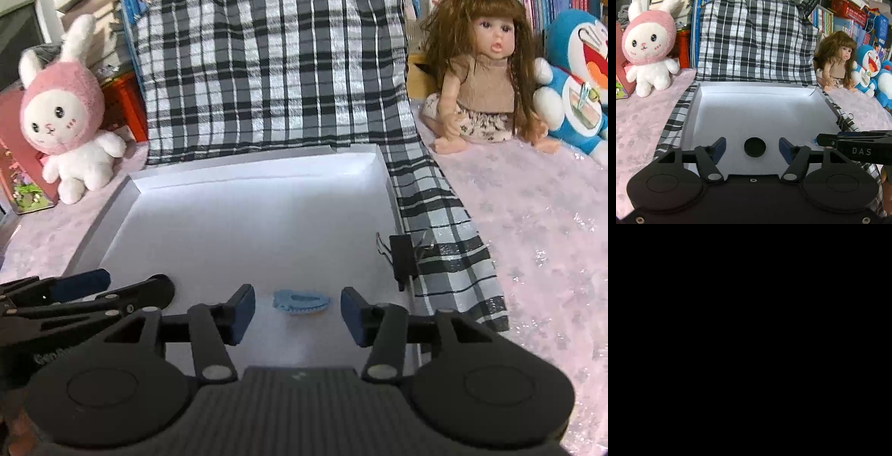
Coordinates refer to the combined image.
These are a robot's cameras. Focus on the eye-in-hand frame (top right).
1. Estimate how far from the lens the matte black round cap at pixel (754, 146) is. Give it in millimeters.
195 mm
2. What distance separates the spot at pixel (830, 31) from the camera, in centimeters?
44 cm
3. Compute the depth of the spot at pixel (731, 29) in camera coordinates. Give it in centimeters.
33 cm
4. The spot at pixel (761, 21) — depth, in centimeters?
34 cm
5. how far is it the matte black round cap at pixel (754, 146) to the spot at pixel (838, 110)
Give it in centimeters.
26 cm
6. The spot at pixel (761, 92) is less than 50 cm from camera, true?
Yes
